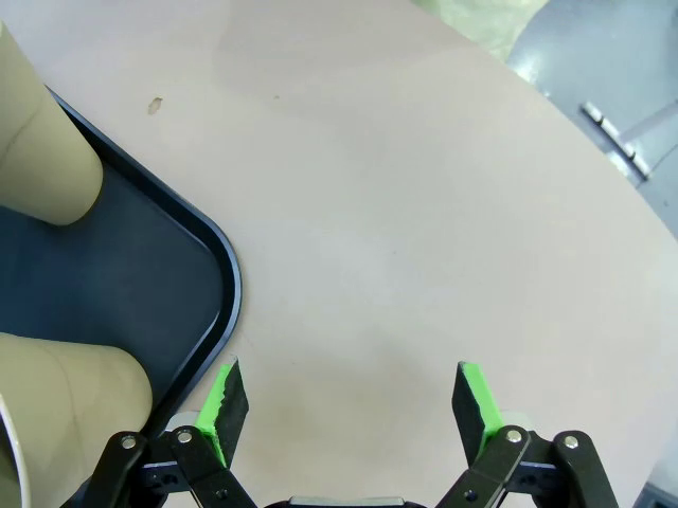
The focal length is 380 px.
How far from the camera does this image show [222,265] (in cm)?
24.1

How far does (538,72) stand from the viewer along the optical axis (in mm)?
1404

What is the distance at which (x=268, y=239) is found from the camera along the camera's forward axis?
253 mm

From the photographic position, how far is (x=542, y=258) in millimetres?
278

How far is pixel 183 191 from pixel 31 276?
5.56 inches

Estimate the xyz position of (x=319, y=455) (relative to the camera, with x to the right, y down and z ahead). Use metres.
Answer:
(-0.014, 0.125, 0.234)

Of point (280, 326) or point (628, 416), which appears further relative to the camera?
point (628, 416)

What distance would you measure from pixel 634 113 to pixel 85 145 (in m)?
2.263

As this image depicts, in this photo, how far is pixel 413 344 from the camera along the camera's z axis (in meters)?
0.254

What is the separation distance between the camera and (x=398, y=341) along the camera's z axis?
253 mm

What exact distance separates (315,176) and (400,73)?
0.395 ft

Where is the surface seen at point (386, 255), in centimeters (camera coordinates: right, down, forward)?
(3.1, -0.8, 26.1)

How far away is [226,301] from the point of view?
238mm

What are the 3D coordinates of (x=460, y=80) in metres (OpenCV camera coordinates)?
(0.104, -0.162, 0.295)

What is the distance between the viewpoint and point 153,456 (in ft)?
0.287

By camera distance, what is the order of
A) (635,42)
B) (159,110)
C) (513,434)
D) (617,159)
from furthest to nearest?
(635,42)
(617,159)
(159,110)
(513,434)

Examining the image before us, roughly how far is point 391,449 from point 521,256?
0.174 meters

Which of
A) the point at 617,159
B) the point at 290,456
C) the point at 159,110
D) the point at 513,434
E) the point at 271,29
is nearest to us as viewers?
the point at 513,434

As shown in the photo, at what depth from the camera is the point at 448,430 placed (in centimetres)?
24.8

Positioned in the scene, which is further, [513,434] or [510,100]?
[510,100]

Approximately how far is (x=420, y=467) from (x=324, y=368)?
10.0cm

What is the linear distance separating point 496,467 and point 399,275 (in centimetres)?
18.7
